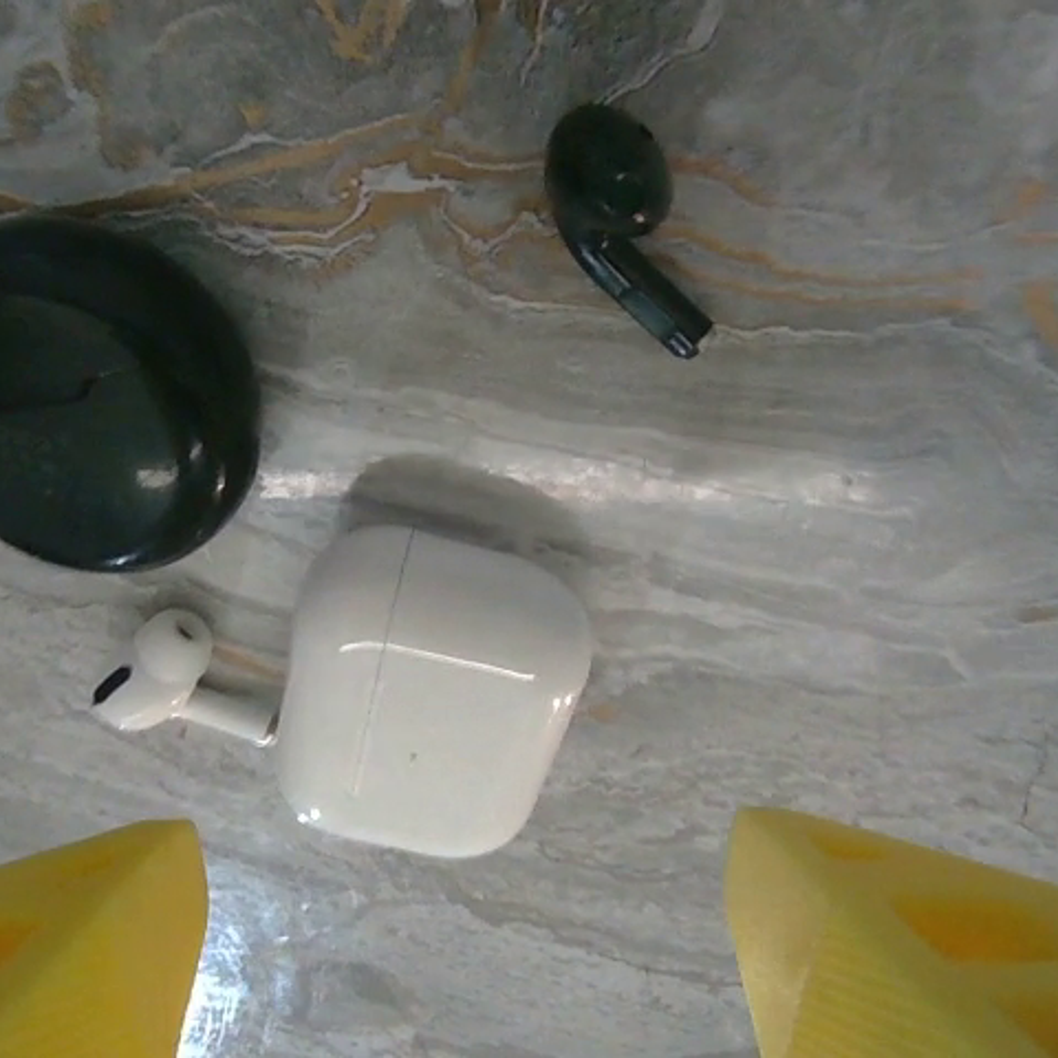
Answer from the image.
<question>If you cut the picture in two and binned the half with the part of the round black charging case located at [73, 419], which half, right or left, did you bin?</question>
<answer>left</answer>
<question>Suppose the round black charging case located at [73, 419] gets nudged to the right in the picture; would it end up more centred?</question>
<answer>yes</answer>
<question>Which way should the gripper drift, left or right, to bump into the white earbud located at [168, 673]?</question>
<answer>left</answer>
